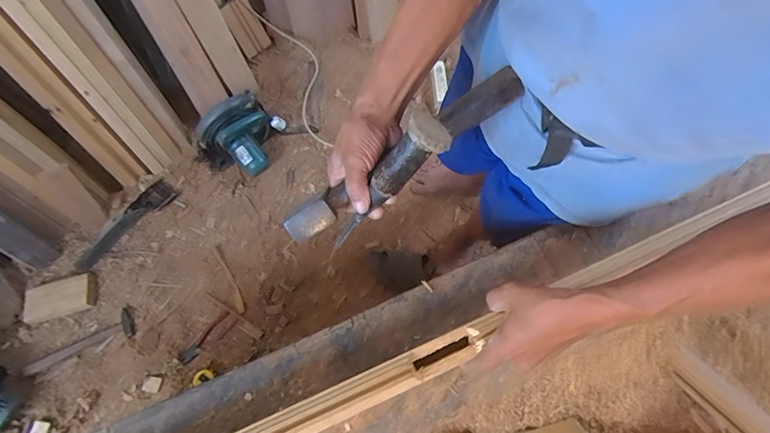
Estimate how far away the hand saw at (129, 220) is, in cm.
123.7
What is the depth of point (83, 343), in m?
1.101
